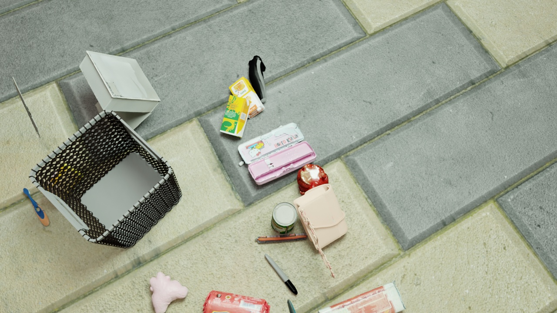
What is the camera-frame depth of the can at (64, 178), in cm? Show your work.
Edges: (52, 171), (77, 184)
Real size across the view ~ 8.1 cm
Size in the image = sqrt((77 - 52)**2 + (184 - 171)**2) = 28 px
Focal length ~ 400 px
Depth = focal length * real size / size in the image = 400 * 8.1 / 28 = 115.7 cm
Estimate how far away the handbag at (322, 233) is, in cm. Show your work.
Edges: (296, 198), (334, 276)
Real size across the view ~ 22.8 cm
Size in the image = sqrt((334 - 296)**2 + (276 - 198)**2) = 87 px
Depth = focal length * real size / size in the image = 400 * 22.8 / 87 = 104.8 cm
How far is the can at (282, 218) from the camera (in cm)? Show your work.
Edges: (284, 202), (284, 234)
Real size across the view ~ 8.8 cm
Size in the image = 234 - 202 = 32 px
Depth = focal length * real size / size in the image = 400 * 8.8 / 32 = 110.0 cm
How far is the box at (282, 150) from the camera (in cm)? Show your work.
Edges: (248, 170), (308, 143)
Real size across the view ~ 19.7 cm
Size in the image = sqrt((308 - 248)**2 + (170 - 143)**2) = 66 px
Depth = focal length * real size / size in the image = 400 * 19.7 / 66 = 119.4 cm
